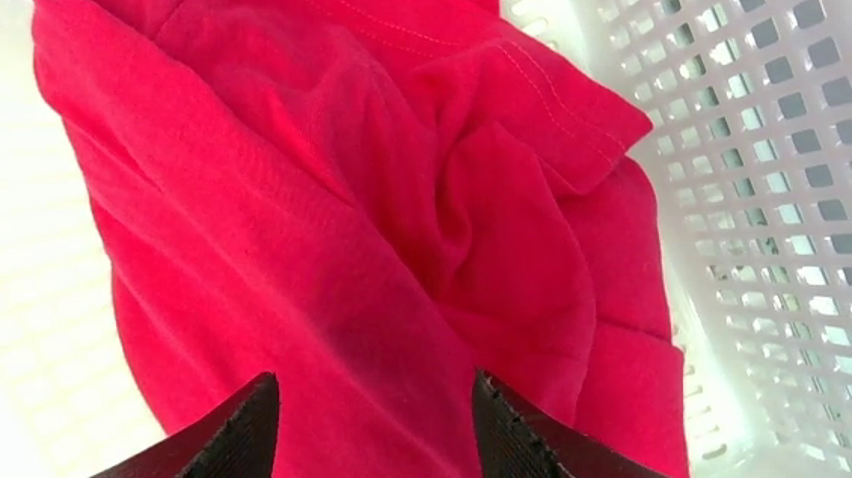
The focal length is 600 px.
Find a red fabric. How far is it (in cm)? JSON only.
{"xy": [361, 192], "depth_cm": 17.6}
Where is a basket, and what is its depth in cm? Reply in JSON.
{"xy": [717, 27], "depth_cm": 17.7}
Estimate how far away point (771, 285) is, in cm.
20.6
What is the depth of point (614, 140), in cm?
20.4
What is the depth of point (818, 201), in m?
0.17
